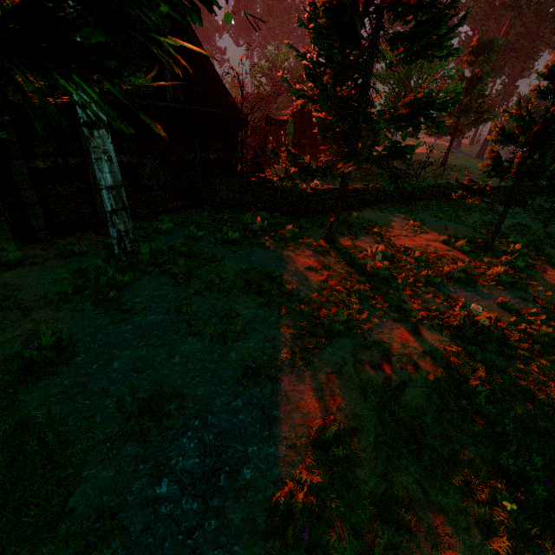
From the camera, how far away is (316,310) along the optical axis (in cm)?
628

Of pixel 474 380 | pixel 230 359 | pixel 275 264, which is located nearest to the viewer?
pixel 230 359

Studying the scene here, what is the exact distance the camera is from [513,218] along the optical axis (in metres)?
16.1

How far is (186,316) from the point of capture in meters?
5.50

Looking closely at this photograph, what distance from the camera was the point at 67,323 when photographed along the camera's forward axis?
5039mm

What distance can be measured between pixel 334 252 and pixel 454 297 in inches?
140

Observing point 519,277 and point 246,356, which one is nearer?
point 246,356

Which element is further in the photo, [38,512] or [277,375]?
[277,375]

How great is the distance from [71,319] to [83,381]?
167 centimetres

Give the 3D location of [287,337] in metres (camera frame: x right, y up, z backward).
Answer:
(0.19, -1.17, -5.38)

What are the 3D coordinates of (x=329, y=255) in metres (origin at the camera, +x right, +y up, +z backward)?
(1.65, 0.71, -8.87)

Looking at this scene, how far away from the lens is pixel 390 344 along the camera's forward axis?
5.68m

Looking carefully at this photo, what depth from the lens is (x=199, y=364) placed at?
447cm

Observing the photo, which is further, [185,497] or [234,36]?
[234,36]

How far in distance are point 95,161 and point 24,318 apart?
3.41 metres

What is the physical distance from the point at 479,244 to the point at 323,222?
6362 millimetres

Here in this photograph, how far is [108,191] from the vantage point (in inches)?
245

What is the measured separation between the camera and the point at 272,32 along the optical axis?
6438 centimetres

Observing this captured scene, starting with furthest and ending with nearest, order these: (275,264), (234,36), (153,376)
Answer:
1. (234,36)
2. (275,264)
3. (153,376)

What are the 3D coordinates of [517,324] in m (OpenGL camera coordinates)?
(5.86, -1.15, -6.78)

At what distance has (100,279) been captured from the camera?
6.11 metres

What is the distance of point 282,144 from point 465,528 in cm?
2788

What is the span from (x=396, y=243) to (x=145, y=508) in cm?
1032
